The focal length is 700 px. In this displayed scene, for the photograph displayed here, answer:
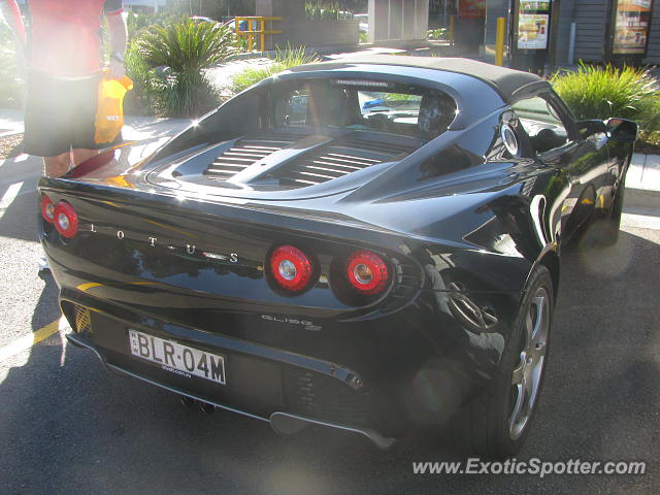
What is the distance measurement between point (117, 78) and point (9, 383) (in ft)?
8.17

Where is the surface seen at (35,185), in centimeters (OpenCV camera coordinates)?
(-300, -64, 714)

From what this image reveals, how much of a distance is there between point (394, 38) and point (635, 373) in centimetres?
3108

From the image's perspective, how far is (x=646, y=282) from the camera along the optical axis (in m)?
4.65

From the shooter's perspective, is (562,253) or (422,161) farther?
(562,253)

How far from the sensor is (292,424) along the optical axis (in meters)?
2.39

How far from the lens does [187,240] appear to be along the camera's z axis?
2.41 metres

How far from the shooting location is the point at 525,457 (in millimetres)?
2746

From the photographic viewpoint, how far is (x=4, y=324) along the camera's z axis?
3.92 metres

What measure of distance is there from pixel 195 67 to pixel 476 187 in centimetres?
948

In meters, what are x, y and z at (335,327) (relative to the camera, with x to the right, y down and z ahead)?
(0.02, 0.25, 2.18)

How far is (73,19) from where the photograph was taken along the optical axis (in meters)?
4.74

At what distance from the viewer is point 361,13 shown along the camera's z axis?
173ft

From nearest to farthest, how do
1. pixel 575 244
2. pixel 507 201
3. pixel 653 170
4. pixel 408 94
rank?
1. pixel 507 201
2. pixel 408 94
3. pixel 575 244
4. pixel 653 170

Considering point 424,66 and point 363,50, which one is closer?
point 424,66

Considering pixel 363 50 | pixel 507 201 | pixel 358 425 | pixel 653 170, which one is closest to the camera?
pixel 358 425

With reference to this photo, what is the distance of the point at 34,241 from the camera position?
210 inches

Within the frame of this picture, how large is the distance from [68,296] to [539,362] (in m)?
1.96

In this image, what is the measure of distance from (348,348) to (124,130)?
8.36 m

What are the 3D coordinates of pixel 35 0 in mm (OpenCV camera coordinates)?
(-1960, -1645, 4660)

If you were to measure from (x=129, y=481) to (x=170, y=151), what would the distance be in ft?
5.13

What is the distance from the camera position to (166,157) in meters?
3.33

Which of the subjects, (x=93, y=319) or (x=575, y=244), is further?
(x=575, y=244)
